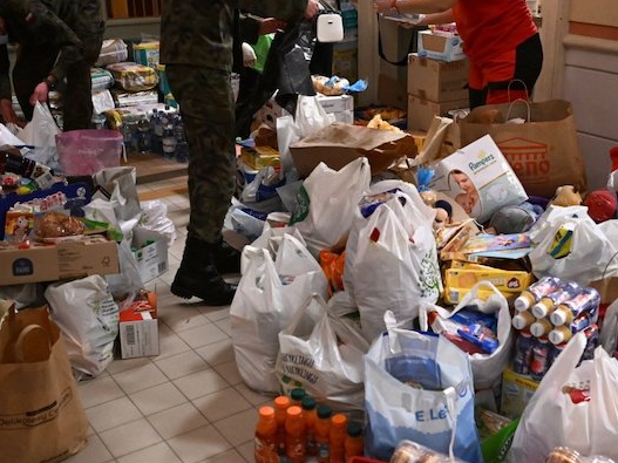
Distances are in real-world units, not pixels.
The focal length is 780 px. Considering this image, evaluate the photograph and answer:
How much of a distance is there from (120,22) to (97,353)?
10.7 feet

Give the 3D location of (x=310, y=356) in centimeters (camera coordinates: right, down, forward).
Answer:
(0, 37, 227)

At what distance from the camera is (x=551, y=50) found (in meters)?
3.74

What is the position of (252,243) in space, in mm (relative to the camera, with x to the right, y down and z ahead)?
(-225, 47, 3145)

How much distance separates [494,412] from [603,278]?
1.84 ft

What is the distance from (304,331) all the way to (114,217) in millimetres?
975

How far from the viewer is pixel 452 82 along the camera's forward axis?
188 inches

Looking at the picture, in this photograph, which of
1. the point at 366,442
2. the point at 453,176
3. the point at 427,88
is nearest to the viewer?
the point at 366,442

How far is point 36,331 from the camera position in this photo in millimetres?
2194

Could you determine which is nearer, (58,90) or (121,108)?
(58,90)

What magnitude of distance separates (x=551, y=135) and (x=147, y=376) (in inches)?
70.2

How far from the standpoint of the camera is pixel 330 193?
280 centimetres

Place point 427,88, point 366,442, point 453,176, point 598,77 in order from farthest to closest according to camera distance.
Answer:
point 427,88, point 598,77, point 453,176, point 366,442

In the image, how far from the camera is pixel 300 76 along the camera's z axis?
4.13 metres

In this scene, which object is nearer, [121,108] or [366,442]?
[366,442]

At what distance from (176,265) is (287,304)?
112 centimetres

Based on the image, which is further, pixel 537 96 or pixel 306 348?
pixel 537 96

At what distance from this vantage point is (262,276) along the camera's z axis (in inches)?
101

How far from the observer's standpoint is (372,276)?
7.60ft

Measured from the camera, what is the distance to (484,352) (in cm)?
218

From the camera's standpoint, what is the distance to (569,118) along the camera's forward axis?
3023mm

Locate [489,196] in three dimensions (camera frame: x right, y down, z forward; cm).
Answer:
(68, -13, 290)

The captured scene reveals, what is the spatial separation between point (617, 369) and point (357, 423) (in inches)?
28.3
